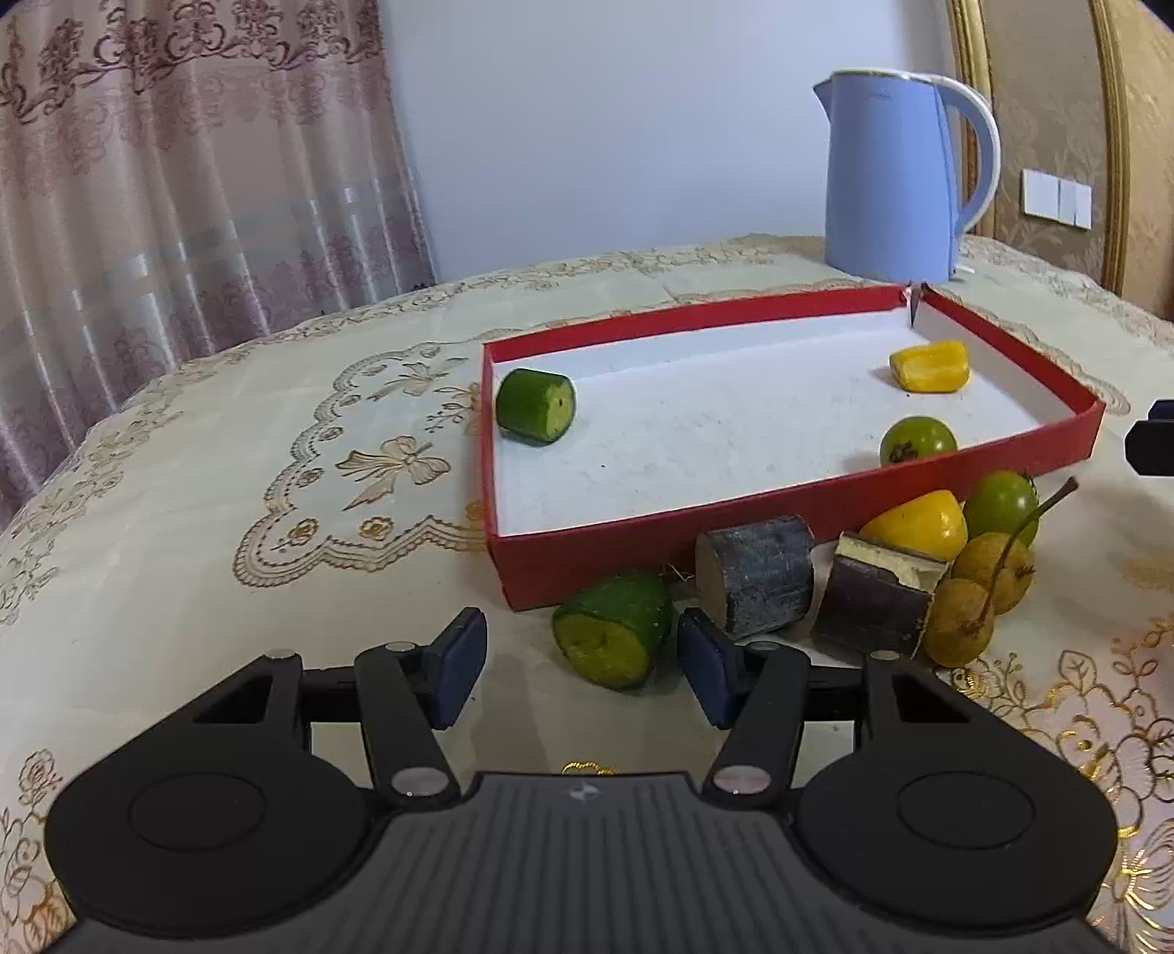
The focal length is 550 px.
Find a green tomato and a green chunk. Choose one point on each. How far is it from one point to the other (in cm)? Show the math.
Green tomato: at (910, 439), depth ≈ 19.4 cm
Green chunk: at (536, 402), depth ≈ 26.1 cm
Difference in the image plane ≈ 15.7 cm
Depth difference = 26.1 - 19.4 = 6.7 cm
Distance = √(difference in the image plane² + depth difference²) = √(15.7² + 6.7²) = 17.1 cm
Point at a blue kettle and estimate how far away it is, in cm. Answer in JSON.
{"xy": [894, 220], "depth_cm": 44.0}
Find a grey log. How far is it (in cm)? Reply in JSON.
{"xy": [756, 577], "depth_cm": 15.1}
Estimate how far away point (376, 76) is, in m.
0.983
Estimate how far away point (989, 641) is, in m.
0.140
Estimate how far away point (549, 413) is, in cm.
26.0
